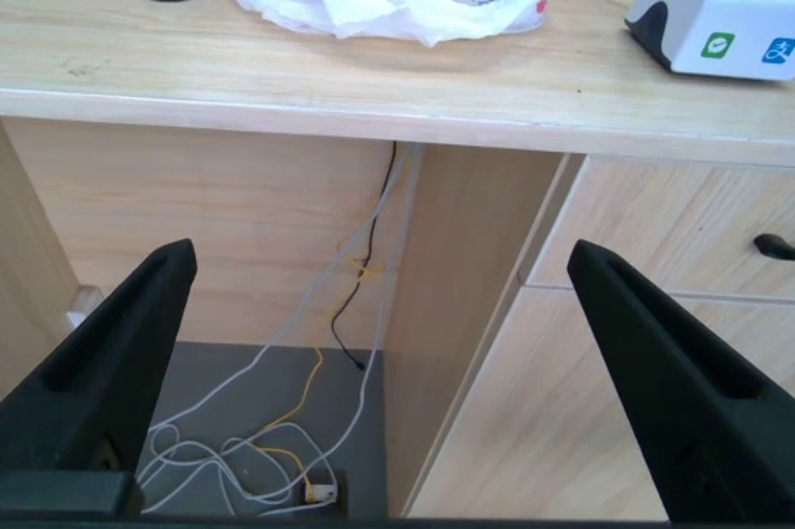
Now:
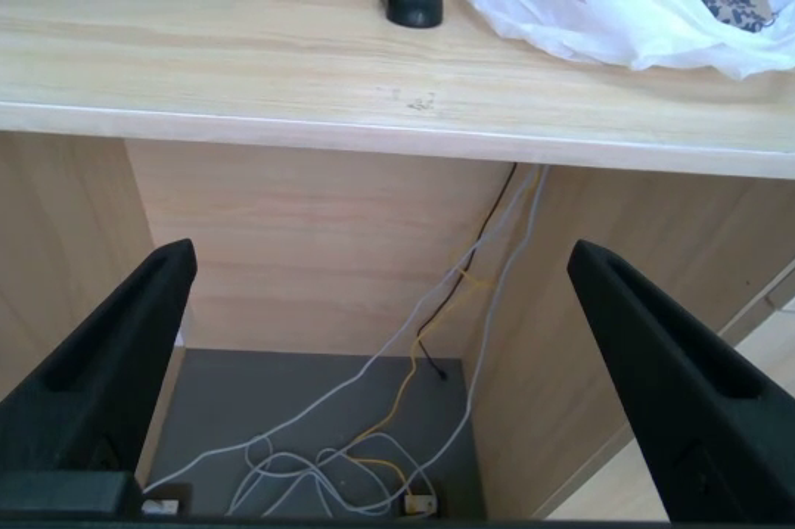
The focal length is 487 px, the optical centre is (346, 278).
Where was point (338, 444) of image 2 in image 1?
[245, 433]
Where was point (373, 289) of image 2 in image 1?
[279, 278]
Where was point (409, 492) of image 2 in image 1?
[307, 481]
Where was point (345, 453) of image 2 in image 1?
[251, 442]
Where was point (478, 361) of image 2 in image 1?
[386, 352]
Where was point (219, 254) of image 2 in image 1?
[117, 243]
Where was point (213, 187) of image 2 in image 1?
[99, 175]
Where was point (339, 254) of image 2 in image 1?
[238, 242]
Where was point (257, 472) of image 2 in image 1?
[160, 460]
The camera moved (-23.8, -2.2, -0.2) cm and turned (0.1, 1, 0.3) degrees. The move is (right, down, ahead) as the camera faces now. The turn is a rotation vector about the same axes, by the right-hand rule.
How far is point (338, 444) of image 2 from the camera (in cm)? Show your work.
Same point in image 1: (245, 433)
Lens distortion: small
Corrected for the turn = (245, 433) rotated by (-0.1, -1, -0.3) degrees = (237, 435)
Parallax in x = 237 - 338 = -101 px
Pixels from centre = 237 - 346 = -109 px
Depth = (focal length * move right - pixels from centre * move ahead) / parallax = (487 * (-23.8) - (-109) * (-0.2)) / (-101) = (-11590.6 - 21.8) / (-101) = -11612.4 / (-101) = 115.0 cm
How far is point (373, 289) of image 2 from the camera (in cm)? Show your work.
Same point in image 1: (279, 278)
Lens distortion: small
Corrected for the turn = (279, 278) rotated by (-0.1, -1, -0.3) degrees = (270, 279)
Parallax in x = 270 - 373 = -103 px
Pixels from centre = 270 - 346 = -76 px
Depth = (focal length * move right - pixels from centre * move ahead) / parallax = (487 * (-23.8) - (-76) * (-0.2)) / (-103) = (-11590.6 - 15.2) / (-103) = -11605.8 / (-103) = 112.7 cm
